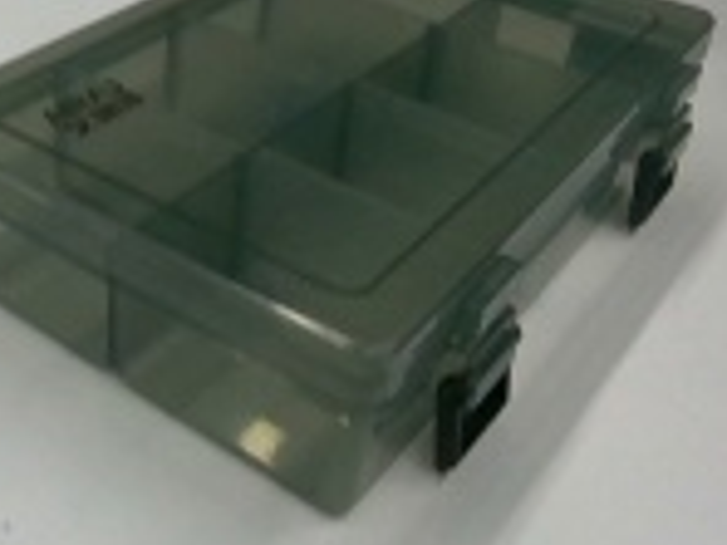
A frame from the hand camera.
Give me the range from the camera to point (144, 272). In mm, please.
Answer: Approximately 214 millimetres.
Please tell me the depth of point (380, 473) as seen from the camera. In mm, please.
Answer: That's 227 millimetres.
distance from camera to point (365, 287) in mm?
Answer: It's 210 millimetres away.
Length of the straight line joining point (380, 473) and point (144, 272) in mm?
Answer: I get 64 millimetres.
Report the depth value at point (164, 243). In mm, please.
Answer: About 213 millimetres from the camera.
